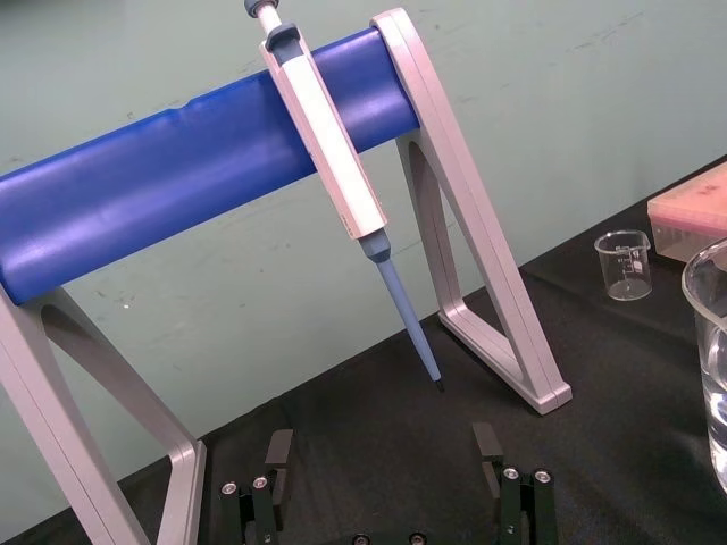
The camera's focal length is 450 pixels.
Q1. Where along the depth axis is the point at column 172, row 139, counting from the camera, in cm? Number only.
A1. 26.3

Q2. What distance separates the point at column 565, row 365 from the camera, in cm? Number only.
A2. 31.2

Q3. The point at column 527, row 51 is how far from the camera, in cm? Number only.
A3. 70.3

